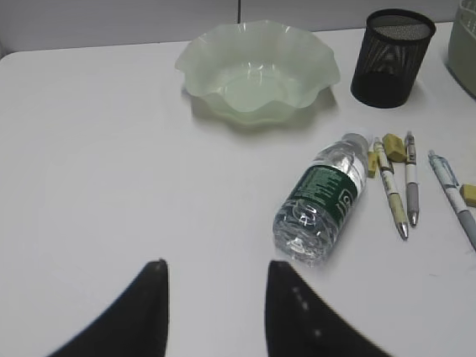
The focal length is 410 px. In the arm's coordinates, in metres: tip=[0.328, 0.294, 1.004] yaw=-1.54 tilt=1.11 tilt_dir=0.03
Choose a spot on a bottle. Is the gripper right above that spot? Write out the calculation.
Bottle: pixel (309, 221)
Spot straight below the gripper: below the picture
Gap right in the picture ≈ 0.087 m
Gap up in the picture ≈ 0.169 m
Picture right, in the arm's axes = (cos(yaw), sin(yaw)) = (cos(-1.54), sin(-1.54)) = (0.031, -1.000)
Picture up, in the arm's axes = (-sin(yaw), cos(yaw)) = (1.000, 0.031)
Move = gap right × picture right + gap up × picture up = 0.087 × (0.031, -1.000) + 0.169 × (1.000, 0.031) = (0.172, -0.082) m
New position = tip + move = (0.328, 0.294) + (0.172, -0.082) = (0.500, 0.212) m
Distance to move = √(0.172² + (-0.082)²) = 0.191 m
Lined up (within 0.02 m)? 0.191 ≥ 0.02, so no
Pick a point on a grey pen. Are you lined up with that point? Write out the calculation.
Grey pen: pixel (413, 207)
Spot straight below the gripper: below the picture
Gap right in the picture ≈ 0.210 m
Gap up in the picture ≈ 0.218 m
Picture right, in the arm's axes = (cos(yaw), sin(yaw)) = (cos(-1.54), sin(-1.54)) = (0.031, -1.000)
Picture up, in the arm's axes = (-sin(yaw), cos(yaw)) = (1.000, 0.031)
Move = gap right × picture right + gap up × picture up = 0.210 × (0.031, -1.000) + 0.218 × (1.000, 0.031) = (0.225, -0.203) m
New position = tip + move = (0.328, 0.294) + (0.225, -0.203) = (0.553, 0.091) m
Distance to move = √(0.225² + (-0.203)²) = 0.303 m
Lined up (within 0.02 m)? 0.303 ≥ 0.02, so no
